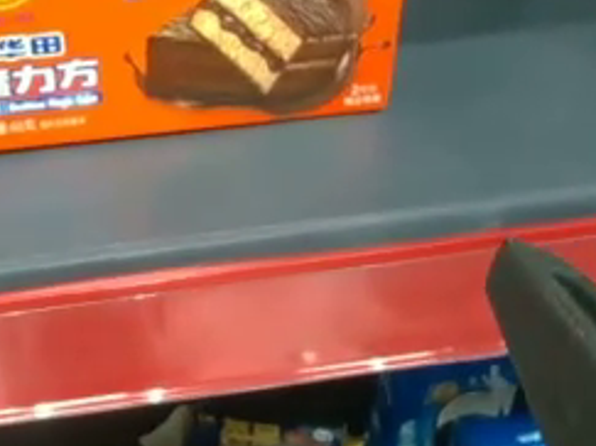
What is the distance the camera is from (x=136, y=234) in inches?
10.14

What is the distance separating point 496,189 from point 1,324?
0.169m

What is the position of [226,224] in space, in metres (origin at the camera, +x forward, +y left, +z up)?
(0.265, 0.023, 0.000)

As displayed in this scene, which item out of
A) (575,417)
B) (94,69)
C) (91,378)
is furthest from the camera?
(94,69)

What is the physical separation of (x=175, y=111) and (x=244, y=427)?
11.22 inches

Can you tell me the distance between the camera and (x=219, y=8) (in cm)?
29.0

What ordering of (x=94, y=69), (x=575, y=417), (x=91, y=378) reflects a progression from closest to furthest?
(x=575, y=417) → (x=91, y=378) → (x=94, y=69)

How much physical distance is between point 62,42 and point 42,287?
8.9 cm

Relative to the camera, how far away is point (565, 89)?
14.27 inches

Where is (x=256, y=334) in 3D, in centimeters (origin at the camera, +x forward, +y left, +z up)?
(25.3, 1.3, -3.5)

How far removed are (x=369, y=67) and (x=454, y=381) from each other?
1.195 ft

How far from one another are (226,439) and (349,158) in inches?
11.10

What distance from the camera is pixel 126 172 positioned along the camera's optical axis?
11.35 inches

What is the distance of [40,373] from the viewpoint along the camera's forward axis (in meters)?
0.235

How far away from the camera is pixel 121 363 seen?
24.2 cm

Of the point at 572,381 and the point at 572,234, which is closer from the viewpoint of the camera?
the point at 572,381

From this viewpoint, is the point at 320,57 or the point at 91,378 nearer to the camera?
the point at 91,378

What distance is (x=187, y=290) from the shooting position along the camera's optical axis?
243 millimetres

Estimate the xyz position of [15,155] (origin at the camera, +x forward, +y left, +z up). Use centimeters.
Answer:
(29.4, 10.6, 2.6)

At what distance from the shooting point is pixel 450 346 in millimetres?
272

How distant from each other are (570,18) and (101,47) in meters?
0.241

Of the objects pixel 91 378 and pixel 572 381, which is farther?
pixel 91 378

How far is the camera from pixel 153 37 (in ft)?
0.945
